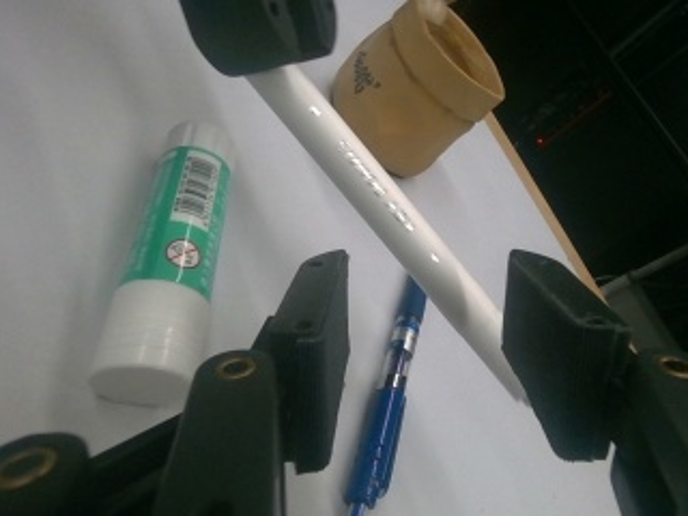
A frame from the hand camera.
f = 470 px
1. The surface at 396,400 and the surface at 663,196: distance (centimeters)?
169.3 centimeters
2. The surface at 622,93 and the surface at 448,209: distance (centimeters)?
91.7 centimeters
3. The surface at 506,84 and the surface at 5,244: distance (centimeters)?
146.7 centimeters
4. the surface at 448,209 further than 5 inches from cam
Yes
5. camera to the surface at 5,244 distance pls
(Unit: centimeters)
13.5 centimeters
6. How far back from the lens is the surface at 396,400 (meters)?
0.179 meters
